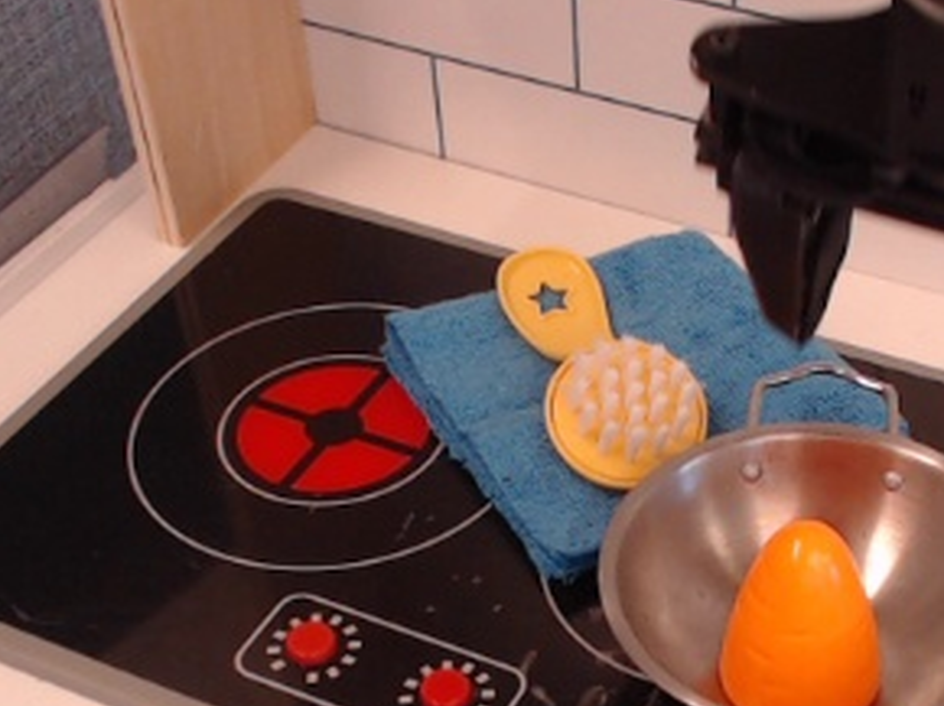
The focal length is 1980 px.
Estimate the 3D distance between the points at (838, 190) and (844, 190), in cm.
0.1
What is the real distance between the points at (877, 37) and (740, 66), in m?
0.025
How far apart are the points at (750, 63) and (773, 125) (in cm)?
1.2
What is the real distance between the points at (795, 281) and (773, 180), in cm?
2.6
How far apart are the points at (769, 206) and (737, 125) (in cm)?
1.7
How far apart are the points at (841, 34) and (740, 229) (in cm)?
4.0
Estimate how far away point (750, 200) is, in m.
0.356
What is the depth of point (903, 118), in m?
0.328
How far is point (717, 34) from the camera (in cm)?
34.9
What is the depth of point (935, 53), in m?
0.312
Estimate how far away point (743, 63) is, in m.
0.345
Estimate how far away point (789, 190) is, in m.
0.355
